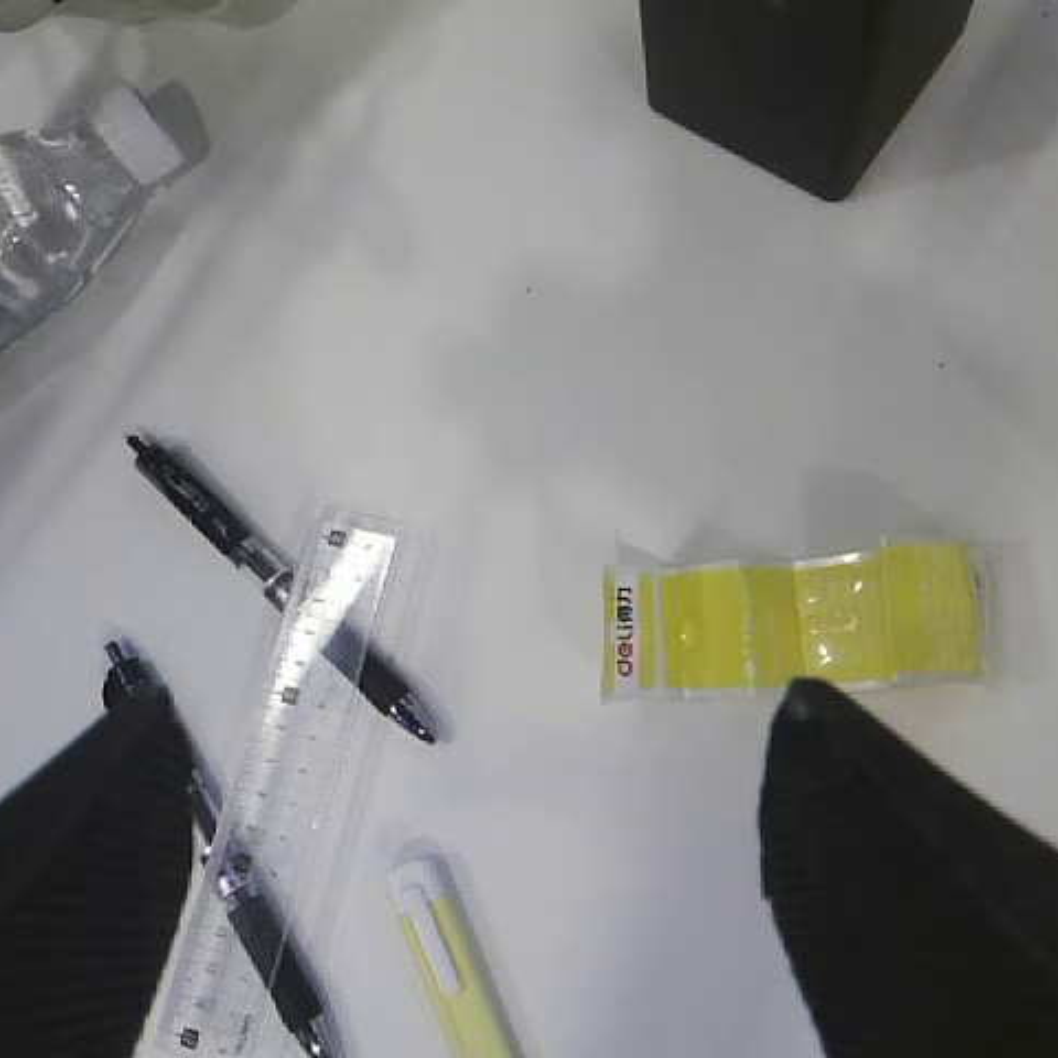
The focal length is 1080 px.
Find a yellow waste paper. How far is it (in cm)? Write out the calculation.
Position in the image: (887, 616)
Edge pixels: (607, 635), (985, 606)
Size in the image = sqrt((985 - 607)^2 + (635 - 606)^2) = 379 px
True size: about 9.9 cm
Depth = focal length * true size / size in the image = 1080 * 9.9 / 379 = 28.2 cm
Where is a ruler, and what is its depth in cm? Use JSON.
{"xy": [217, 1015], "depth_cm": 32.1}
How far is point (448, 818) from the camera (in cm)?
32.7
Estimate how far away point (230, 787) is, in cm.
34.2
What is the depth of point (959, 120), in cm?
34.0
